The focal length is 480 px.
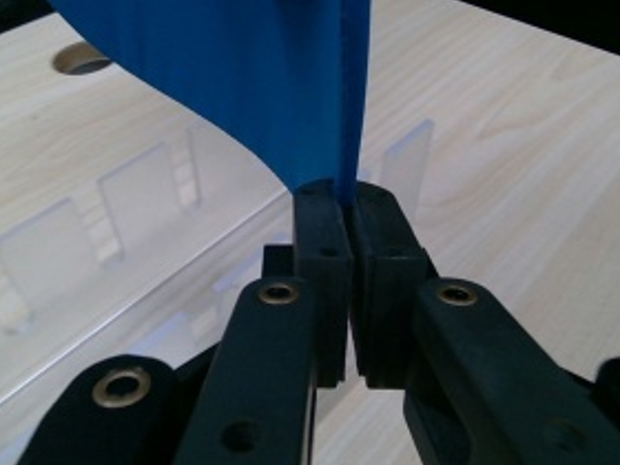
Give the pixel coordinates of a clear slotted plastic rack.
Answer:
(60,246)

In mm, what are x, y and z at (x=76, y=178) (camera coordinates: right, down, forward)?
(-128, -30, 261)

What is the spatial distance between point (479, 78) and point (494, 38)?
5.6 centimetres

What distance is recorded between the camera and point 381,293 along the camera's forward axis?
8.2 cm

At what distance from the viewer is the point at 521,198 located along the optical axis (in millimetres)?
247

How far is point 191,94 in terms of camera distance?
167 millimetres

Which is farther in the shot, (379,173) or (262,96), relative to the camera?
(379,173)

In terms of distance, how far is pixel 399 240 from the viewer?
0.286 ft

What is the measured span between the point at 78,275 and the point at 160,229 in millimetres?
42

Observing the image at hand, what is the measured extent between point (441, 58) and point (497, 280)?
7.22 inches

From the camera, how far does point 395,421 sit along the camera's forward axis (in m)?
0.177

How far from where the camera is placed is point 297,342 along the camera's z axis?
0.066 m

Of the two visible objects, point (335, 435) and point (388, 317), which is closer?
point (388, 317)

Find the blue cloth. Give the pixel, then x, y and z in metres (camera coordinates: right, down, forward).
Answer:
[249,58], at (-0.019, -0.053, 0.146)

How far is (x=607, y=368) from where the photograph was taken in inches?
2.43

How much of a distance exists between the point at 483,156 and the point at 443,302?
0.213m

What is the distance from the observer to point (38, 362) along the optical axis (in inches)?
7.50

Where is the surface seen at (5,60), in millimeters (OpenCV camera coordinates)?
(-219, -123, 340)

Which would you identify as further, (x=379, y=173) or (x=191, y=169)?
(x=191, y=169)
